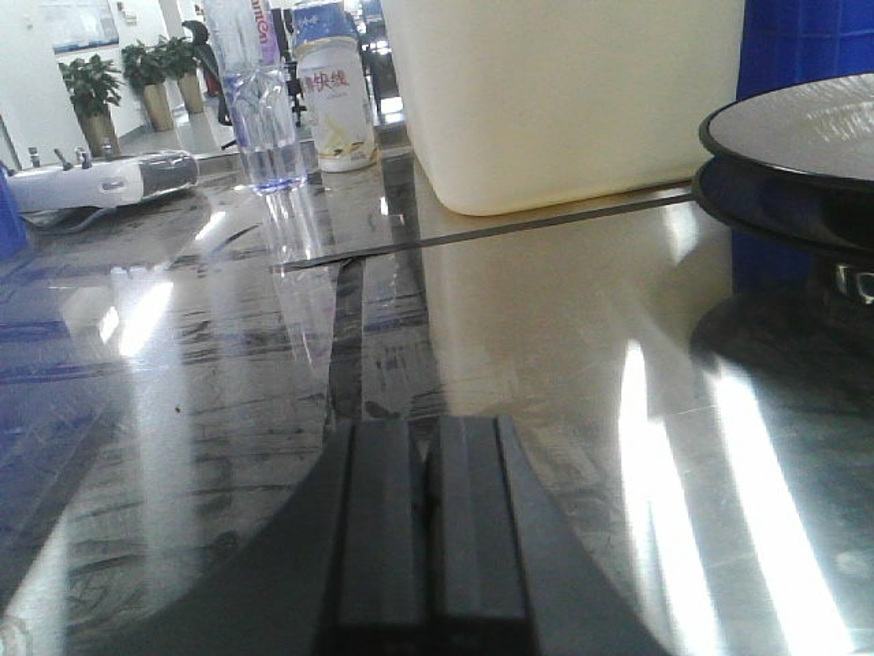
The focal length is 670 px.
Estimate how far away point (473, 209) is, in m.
0.492
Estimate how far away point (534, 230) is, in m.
0.454
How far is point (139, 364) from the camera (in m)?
0.363
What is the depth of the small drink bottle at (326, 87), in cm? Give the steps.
Real size ≈ 6.3 cm
Endpoints: (304, 92), (365, 79)
Apparent size = √((365 - 304)² + (92 - 79)²) = 62 px
Distance from the camera = focal length × real size / apparent size = 670 × 6.3 / 62 = 68.1 cm
